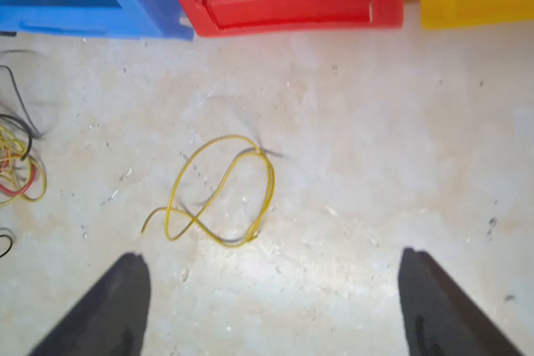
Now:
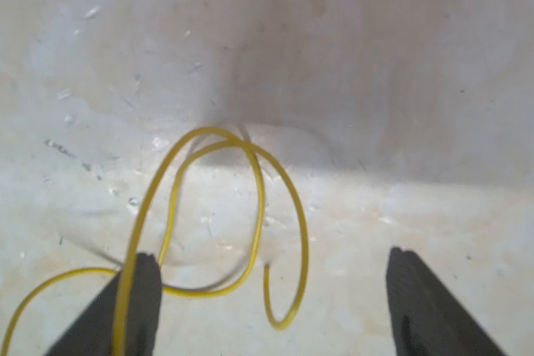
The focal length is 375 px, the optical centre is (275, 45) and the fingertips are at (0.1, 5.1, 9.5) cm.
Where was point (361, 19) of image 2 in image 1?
[317, 106]
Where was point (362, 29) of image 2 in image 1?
[318, 111]
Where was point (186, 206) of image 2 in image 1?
[234, 192]
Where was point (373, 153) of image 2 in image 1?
[324, 174]
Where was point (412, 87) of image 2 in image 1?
[341, 140]
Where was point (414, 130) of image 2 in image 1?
[343, 163]
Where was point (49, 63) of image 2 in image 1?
[189, 116]
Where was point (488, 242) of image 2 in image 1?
[388, 235]
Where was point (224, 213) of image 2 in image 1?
[251, 199]
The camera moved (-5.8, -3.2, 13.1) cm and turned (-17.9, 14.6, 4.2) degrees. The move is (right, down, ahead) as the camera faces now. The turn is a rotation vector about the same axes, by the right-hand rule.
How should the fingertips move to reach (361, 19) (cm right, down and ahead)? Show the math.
In image 1: (317, 106)
Lens distortion: small
Without the rotation = (317, 106) rotated by (17.9, -14.6, -4.2) degrees = (220, -12)
Shift in x = 220 - 361 = -141 px
Pixels from centre = 220 - 275 = -55 px
Depth = (focal length × move right - pixels from centre × move ahead) / shift = (375 × (-5.8) - (-55) × 13.1) / (-141) = (-2175 - (-720.5)) / (-141) = -1454.5 / (-141) = 10.3 cm
Right of the camera = (x - centre x) × depth / focal length = (361 - 275) × 10.3 / 375 = 2.4 cm
Down from the camera = (y - centre y) × depth / focal length = (19 - 45) × 10.3 / 375 = -0.7 cm
Offset = (right, down, depth) - fingertips = (2.4, -0.7, 10.3) - (0.1, 5.1, 9.5) = (2.3, -5.8, 0.8) cm
Between the fingers? no
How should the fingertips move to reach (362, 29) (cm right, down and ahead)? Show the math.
In image 1: (318, 111)
Lens distortion: small
Without the rotation = (318, 111) rotated by (17.9, -14.6, -4.2) degrees = (222, -7)
Shift in x = 222 - 362 = -140 px
Pixels from centre = 222 - 275 = -53 px
Depth = (focal length × move right - pixels from centre × move ahead) / shift = (375 × (-5.8) - (-53) × 13.1) / (-140) = (-2175 - (-694.3)) / (-140) = -1480.7 / (-140) = 10.6 cm
Right of the camera = (x - centre x) × depth / focal length = (362 - 275) × 10.6 / 375 = 2.5 cm
Down from the camera = (y - centre y) × depth / focal length = (29 - 45) × 10.6 / 375 = -0.5 cm
Offset = (right, down, depth) - fingertips = (2.5, -0.5, 10.6) - (0.1, 5.1, 9.5) = (2.4, -5.6, 1.1) cm
Between the fingers? no
